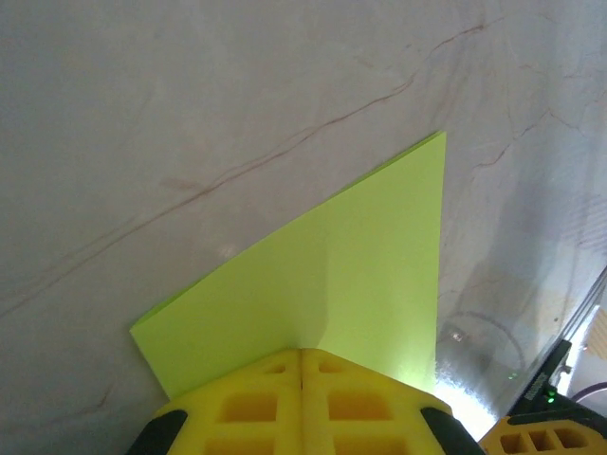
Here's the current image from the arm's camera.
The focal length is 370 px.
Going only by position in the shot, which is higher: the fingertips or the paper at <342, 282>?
the paper at <342, 282>
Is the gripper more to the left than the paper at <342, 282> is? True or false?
true
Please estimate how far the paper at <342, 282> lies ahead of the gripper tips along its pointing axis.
1.3 centimeters
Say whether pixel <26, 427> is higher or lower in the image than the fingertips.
lower
